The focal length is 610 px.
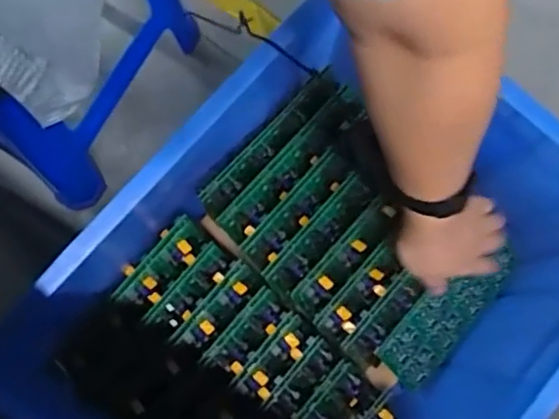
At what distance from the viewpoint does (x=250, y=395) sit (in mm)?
663

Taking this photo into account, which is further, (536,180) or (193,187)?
(193,187)

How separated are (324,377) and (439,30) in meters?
0.45

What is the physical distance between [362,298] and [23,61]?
42.6cm

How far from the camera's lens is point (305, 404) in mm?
661

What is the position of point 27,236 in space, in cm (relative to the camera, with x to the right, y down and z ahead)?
(-36.4, 3.9, 88.2)

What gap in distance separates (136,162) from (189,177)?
26.7 centimetres

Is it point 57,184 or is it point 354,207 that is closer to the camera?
point 354,207

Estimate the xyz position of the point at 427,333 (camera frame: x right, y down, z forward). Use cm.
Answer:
(17.8, 14.9, 72.2)

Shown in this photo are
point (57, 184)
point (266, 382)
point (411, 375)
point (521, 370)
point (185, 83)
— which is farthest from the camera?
point (185, 83)

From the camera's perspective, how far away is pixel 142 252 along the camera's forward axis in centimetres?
68.6

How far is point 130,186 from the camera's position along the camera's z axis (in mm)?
545

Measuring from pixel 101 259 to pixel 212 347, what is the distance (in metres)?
0.15

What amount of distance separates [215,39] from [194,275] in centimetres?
43.6

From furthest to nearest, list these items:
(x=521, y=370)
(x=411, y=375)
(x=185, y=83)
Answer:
(x=185, y=83) > (x=411, y=375) > (x=521, y=370)

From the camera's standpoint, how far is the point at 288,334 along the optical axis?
0.67 metres

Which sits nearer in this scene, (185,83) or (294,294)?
(294,294)

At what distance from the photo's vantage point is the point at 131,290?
66.6 centimetres

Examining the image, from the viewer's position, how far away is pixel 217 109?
1.862 feet

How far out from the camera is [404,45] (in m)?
0.34

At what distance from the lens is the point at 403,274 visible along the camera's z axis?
0.68 meters

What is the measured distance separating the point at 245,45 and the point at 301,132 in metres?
0.32

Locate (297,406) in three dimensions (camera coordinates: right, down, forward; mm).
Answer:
(20, 220, 670)
